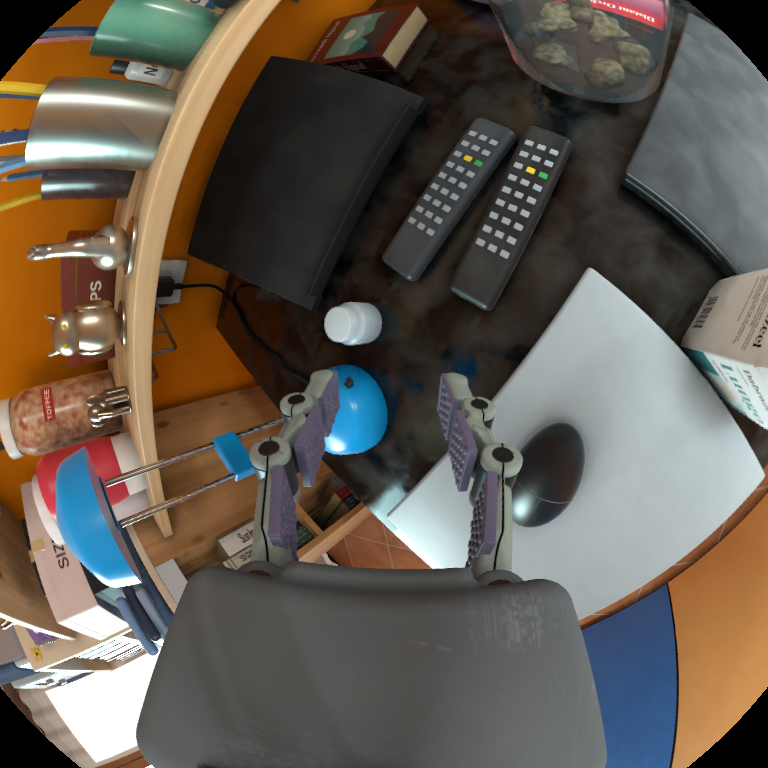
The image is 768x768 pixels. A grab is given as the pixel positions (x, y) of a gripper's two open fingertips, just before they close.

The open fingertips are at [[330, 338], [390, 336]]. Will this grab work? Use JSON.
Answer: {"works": true}

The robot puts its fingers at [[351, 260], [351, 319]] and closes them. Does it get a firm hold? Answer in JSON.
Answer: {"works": false, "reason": "finger_hits_object"}

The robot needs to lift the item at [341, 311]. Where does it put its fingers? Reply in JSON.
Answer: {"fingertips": [[356, 292], [359, 352]]}

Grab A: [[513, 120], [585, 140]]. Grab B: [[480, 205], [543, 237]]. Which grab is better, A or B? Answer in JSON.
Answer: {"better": "B", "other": "slips"}

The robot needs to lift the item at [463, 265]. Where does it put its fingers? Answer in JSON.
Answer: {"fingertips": [[482, 201], [545, 235]]}

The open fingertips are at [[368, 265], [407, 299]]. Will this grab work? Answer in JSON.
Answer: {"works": false, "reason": "misses"}

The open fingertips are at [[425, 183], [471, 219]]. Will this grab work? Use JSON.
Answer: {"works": true}

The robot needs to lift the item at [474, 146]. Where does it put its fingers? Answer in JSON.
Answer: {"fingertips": [[424, 183], [477, 213]]}

